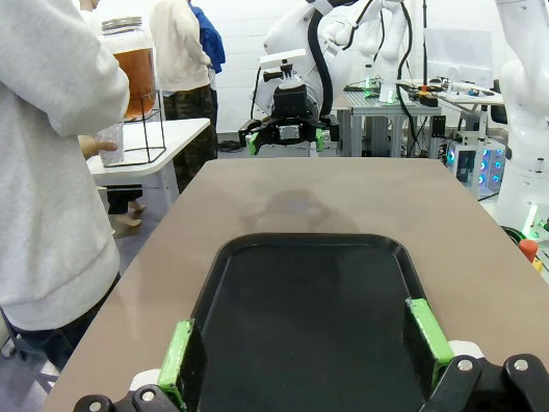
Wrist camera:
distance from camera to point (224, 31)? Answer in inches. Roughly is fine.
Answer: around 137 inches
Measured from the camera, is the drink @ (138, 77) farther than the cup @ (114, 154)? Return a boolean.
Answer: false
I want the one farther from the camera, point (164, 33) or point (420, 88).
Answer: point (420, 88)
